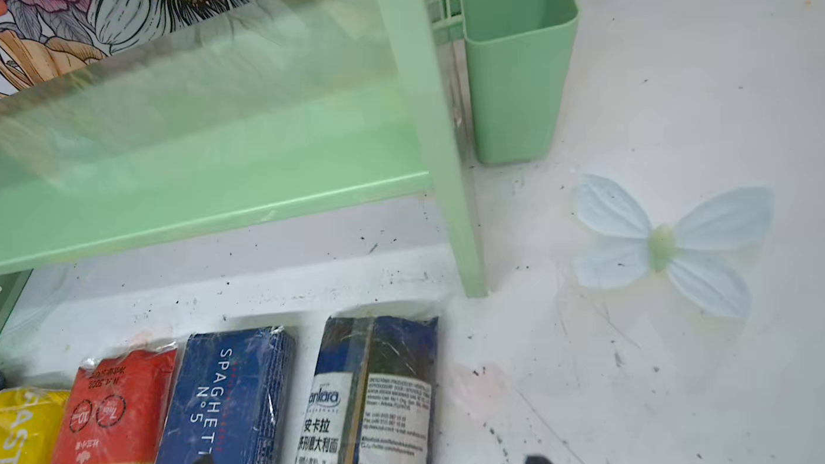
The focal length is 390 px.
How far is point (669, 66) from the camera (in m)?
0.296
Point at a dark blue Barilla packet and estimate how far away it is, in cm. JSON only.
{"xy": [225, 407], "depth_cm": 24.6}
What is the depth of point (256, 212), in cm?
18.4
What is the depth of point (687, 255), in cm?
23.0
